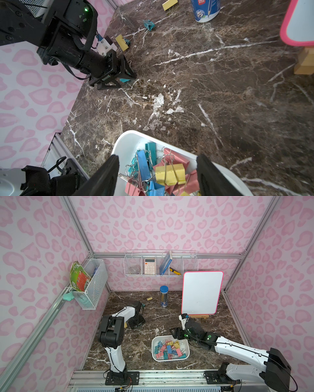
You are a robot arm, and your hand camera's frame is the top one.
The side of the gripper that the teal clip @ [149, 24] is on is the left.
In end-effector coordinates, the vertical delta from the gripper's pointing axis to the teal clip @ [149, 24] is 135 millimeters up.
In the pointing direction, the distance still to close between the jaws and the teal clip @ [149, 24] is 405 millimeters.
